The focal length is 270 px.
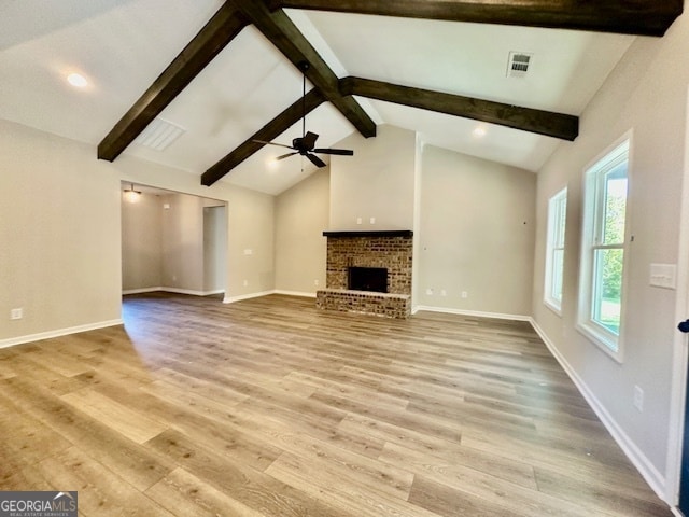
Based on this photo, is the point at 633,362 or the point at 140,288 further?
the point at 140,288

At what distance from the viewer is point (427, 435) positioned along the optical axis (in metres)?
1.87

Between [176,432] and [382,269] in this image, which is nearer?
[176,432]

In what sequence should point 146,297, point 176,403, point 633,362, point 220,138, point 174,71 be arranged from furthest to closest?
point 146,297, point 220,138, point 174,71, point 176,403, point 633,362

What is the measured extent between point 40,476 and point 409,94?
4.82 m

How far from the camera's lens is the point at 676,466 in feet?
4.46

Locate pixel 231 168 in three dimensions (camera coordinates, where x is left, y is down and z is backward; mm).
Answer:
(2307, -1843, -5586)

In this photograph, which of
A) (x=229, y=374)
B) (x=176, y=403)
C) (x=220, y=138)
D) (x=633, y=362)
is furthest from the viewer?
(x=220, y=138)

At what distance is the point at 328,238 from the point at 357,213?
856 millimetres

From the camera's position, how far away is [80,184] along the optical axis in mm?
3977

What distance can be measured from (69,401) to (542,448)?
354cm

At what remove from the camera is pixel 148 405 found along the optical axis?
216 cm

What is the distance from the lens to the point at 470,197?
5.27 m

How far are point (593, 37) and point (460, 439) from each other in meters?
3.05

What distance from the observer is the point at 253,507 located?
1.32m

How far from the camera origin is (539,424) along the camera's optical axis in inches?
79.1

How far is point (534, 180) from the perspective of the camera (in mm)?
4883

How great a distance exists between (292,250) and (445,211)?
13.4 ft

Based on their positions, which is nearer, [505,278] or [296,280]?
[505,278]

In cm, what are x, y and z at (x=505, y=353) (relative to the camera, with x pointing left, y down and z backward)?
(-199, 118, -338)

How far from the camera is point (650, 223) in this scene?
164cm

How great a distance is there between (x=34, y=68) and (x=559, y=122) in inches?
222

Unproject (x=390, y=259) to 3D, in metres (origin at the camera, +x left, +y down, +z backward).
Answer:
(-0.92, 0.01, -5.46)
